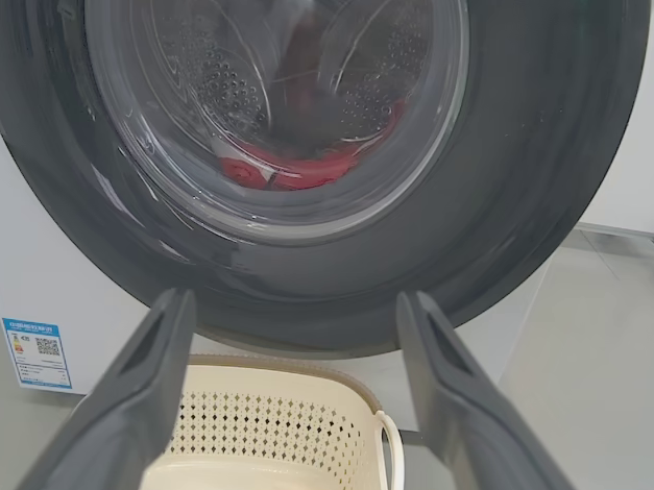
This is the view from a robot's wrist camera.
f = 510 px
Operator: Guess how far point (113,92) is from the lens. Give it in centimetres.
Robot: 44.8 centimeters.
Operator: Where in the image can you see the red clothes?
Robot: (290,169)
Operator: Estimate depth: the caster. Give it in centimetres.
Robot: I don't see the caster anywhere in the frame.
